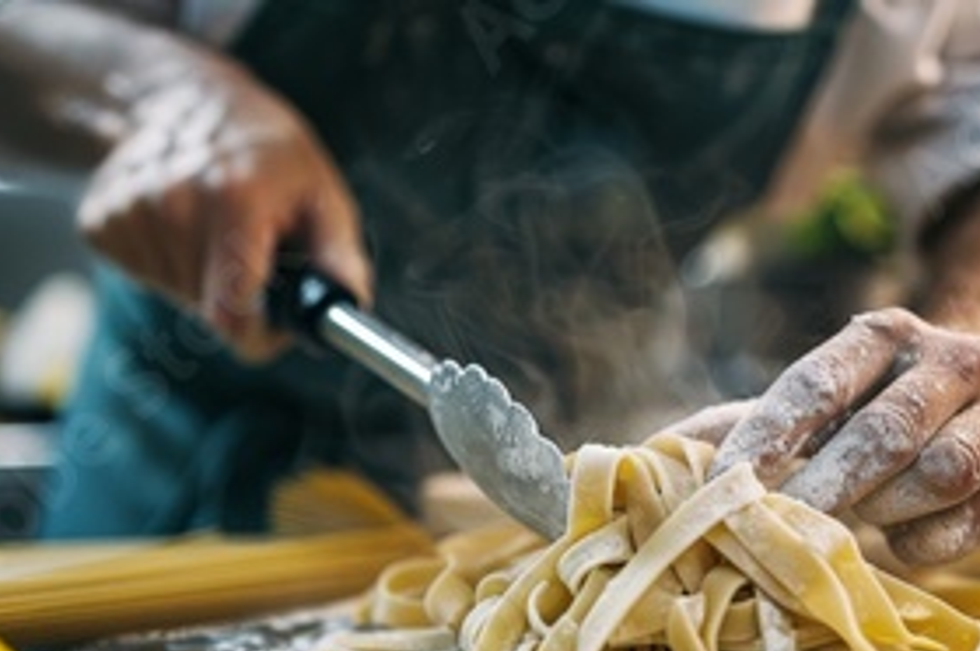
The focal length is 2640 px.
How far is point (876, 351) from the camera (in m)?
1.140
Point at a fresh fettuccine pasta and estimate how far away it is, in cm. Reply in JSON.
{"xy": [736, 628], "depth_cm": 109.5}
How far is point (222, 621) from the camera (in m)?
1.307
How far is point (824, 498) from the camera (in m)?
1.101
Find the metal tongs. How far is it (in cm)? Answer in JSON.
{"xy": [439, 393], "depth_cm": 114.4}
